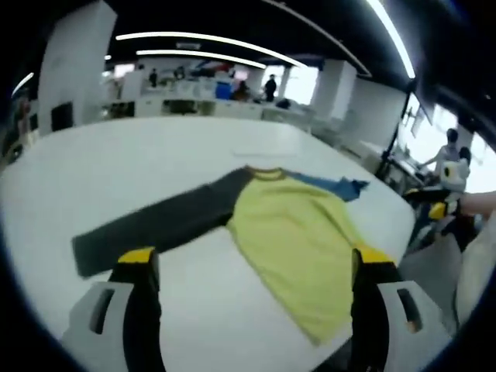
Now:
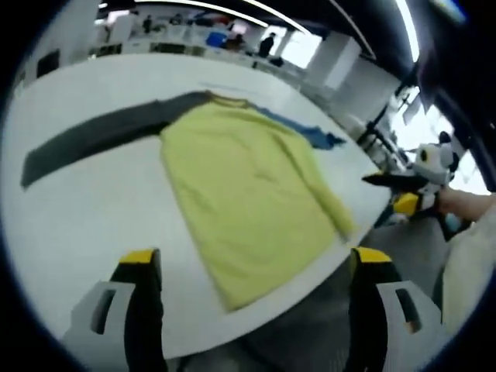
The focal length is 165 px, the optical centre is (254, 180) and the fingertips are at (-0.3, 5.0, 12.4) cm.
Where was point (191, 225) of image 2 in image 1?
[279, 298]
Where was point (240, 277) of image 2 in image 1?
[316, 323]
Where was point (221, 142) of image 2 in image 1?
[278, 223]
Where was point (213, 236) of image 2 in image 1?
[296, 302]
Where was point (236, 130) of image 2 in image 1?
[285, 206]
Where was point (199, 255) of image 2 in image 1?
[290, 315]
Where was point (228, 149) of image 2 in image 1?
[286, 229]
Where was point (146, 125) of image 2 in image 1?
[212, 217]
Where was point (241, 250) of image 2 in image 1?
[315, 307]
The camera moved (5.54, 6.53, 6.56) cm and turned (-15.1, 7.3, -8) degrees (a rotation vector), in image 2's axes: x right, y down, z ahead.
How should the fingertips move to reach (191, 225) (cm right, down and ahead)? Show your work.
In image 1: (279, 298)
Lens distortion: too large to triangulate
Depth: about 15.6 cm
Right of the camera: about -6.5 cm
Down from the camera: about 4.6 cm
Offset = (right, down, depth) - fingertips = (-6.5, 4.6, 15.6) - (-0.3, 5.0, 12.4) = (-6.2, -0.4, 3.2) cm
Would closing now pinch that exact spot? no
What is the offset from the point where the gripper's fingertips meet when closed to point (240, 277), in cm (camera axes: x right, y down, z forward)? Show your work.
In image 1: (316, 323)
Lens distortion: too large to triangulate
Depth: about 14.0 cm
Right of the camera: about -1.3 cm
Down from the camera: about 9.3 cm
Offset = (right, down, depth) - fingertips = (-1.3, 9.3, 14.0) - (-0.3, 5.0, 12.4) = (-1.0, 4.3, 1.6) cm
Would closing now pinch that exact spot? no
